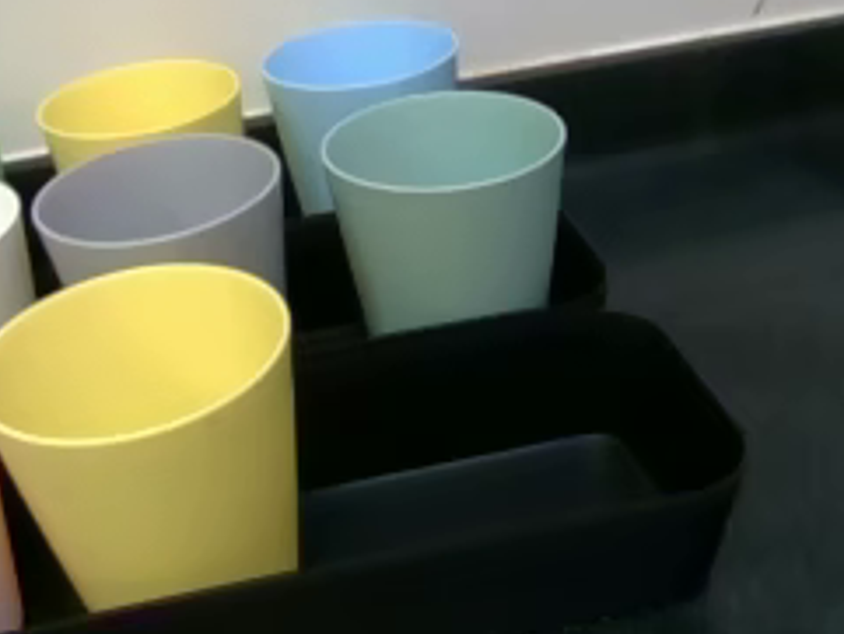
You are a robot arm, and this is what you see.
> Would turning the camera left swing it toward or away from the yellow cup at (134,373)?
toward
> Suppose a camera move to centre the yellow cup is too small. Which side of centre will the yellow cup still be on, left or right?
left
